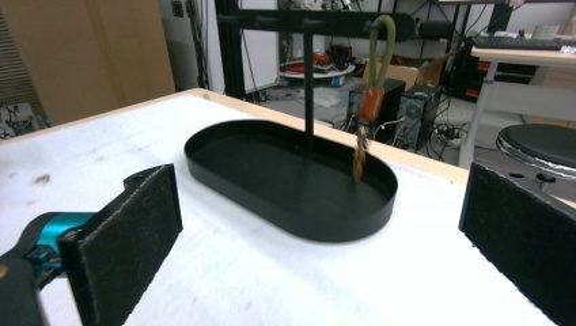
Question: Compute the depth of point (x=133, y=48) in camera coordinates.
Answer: 1704 millimetres.

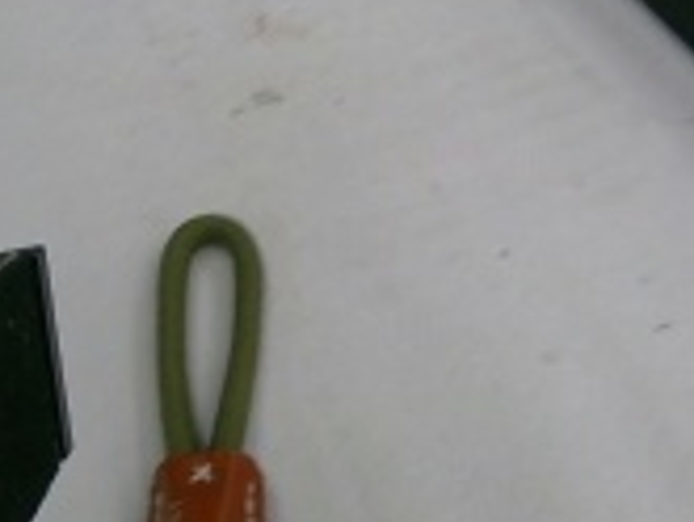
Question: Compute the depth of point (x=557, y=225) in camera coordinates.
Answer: 245 millimetres.

